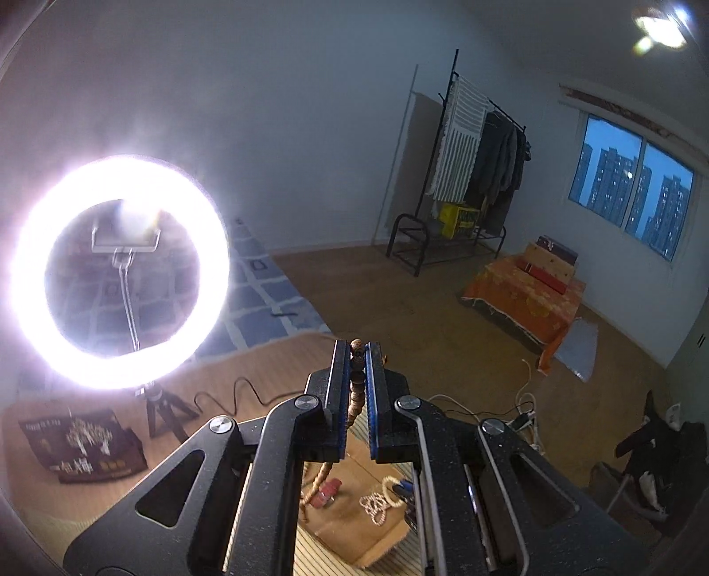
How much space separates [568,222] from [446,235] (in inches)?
63.36

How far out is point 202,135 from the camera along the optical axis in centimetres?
112.6

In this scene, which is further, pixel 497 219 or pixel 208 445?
pixel 497 219

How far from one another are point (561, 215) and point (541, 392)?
7.193 feet

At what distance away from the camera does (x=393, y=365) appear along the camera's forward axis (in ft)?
3.70

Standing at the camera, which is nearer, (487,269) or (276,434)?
(276,434)

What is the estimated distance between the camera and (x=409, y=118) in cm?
184.3

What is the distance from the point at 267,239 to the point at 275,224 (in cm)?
11.3

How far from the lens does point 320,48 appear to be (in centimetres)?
117.9

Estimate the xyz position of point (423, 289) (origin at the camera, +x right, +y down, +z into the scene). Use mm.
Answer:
(454, 67, 1785)

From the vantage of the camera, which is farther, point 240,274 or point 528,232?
point 528,232

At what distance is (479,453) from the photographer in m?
0.06

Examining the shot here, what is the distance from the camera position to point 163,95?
867 millimetres

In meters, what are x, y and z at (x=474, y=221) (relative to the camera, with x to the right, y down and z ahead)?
(1.057, -0.514, 2.218)

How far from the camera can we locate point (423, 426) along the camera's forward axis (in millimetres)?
66

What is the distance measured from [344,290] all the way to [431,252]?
3.747ft

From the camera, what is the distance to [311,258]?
1861mm
